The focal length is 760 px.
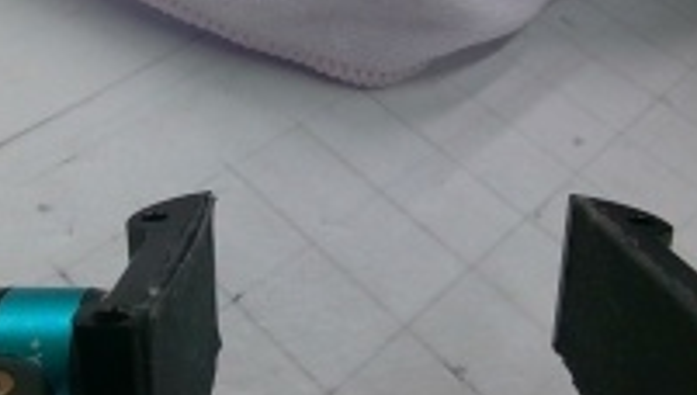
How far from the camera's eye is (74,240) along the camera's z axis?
135 millimetres

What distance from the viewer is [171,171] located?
14.9cm

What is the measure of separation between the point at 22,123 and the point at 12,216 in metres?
0.024

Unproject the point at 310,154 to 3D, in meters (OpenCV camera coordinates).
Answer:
(-0.008, -0.009, 0.159)

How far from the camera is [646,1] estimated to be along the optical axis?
0.219 meters

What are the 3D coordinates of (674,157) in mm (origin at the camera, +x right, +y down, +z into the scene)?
(76, -9, 179)

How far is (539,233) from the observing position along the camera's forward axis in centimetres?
15.6

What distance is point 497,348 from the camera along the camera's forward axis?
137mm

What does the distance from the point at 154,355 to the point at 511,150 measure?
11.9 centimetres

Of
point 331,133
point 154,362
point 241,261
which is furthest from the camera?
point 331,133

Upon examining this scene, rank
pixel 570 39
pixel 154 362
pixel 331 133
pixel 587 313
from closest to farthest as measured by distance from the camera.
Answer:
pixel 154 362, pixel 587 313, pixel 331 133, pixel 570 39

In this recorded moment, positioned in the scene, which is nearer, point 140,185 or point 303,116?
point 140,185

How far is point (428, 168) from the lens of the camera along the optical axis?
16.2cm

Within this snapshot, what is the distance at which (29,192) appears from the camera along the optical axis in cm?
14.0

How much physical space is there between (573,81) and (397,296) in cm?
8.3

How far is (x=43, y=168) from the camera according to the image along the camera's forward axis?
0.472 feet

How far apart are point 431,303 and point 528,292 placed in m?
0.020

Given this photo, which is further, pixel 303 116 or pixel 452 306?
pixel 303 116

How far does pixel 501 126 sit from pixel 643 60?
0.053 meters

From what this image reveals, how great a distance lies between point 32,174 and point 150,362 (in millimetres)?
89

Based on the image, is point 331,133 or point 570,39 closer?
point 331,133

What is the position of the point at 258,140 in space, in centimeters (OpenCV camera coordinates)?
(-1.9, -1.2, 15.9)

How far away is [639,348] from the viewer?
0.267 ft
